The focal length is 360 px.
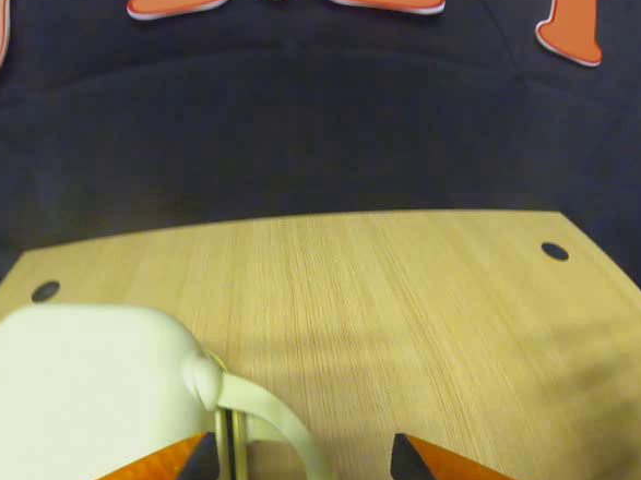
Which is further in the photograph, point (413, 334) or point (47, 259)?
point (47, 259)

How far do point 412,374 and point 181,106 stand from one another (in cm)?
49.9

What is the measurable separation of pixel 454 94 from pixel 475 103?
42 mm

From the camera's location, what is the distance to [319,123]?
0.49m

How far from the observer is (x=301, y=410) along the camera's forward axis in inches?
13.19

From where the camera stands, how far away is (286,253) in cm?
57.6

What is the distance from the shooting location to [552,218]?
703mm

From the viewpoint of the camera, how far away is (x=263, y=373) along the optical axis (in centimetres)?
37.9

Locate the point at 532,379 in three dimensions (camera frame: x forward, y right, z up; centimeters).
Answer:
(35.4, 27.6, -18.7)

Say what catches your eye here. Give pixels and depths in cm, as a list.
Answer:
- light wooden bench (481, 333): 42.3 cm

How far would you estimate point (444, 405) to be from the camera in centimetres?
33.5

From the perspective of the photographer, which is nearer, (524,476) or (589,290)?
(524,476)

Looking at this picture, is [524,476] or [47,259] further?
[47,259]

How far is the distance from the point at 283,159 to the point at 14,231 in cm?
53.5

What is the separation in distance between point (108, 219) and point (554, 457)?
76.8 cm

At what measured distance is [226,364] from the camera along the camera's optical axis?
1.281ft

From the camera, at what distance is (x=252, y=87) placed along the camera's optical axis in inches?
17.10

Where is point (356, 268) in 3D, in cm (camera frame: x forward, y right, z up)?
(54.3, 5.7, -5.1)
